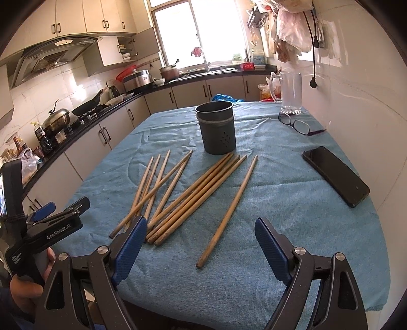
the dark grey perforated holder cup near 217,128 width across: 7 cm
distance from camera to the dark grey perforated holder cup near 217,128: 30 cm
